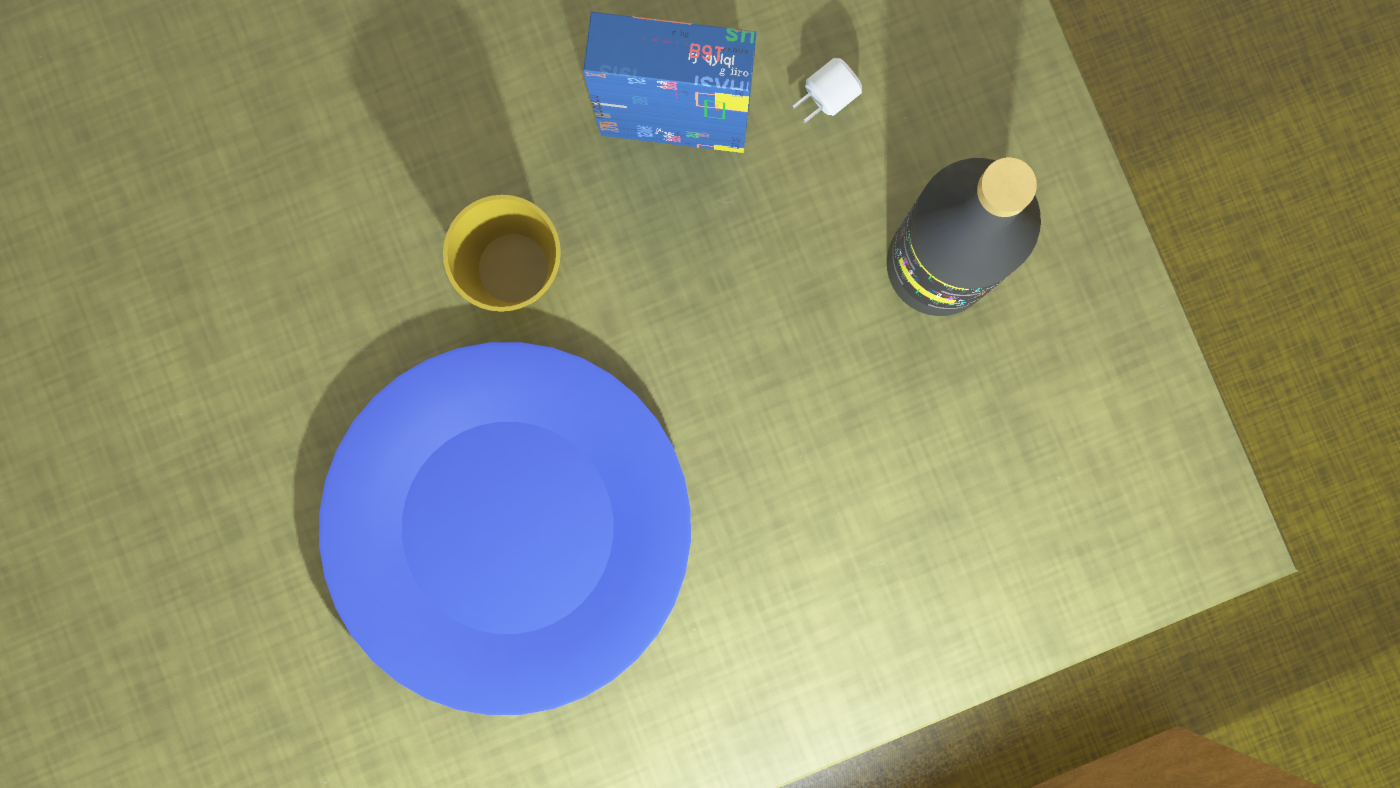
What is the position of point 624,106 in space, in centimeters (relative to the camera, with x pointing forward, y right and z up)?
(121.3, -5.0, 18.9)

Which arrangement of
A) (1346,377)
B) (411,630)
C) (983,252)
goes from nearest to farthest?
(983,252) < (411,630) < (1346,377)

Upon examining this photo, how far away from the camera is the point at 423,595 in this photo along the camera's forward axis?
4.234 ft

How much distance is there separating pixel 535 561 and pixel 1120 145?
3.261 ft

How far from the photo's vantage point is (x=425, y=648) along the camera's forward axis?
4.200ft

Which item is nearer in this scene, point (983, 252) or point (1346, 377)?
point (983, 252)

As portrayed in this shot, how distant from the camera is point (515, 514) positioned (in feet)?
4.247

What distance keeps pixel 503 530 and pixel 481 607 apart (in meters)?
0.056

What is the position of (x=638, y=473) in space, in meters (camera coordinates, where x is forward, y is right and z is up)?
(1.288, -0.043, -0.055)

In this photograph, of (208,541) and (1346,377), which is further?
(1346,377)

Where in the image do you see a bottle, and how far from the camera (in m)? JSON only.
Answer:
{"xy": [964, 234], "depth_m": 1.084}

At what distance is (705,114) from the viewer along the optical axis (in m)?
1.208

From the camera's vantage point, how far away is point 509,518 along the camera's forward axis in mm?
1294

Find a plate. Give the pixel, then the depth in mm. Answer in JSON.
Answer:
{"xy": [505, 528], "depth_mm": 1294}

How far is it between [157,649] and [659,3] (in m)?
0.578

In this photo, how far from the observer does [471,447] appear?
51.11 inches

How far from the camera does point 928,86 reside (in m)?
1.319

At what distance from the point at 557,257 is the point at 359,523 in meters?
0.236

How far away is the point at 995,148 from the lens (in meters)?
1.316
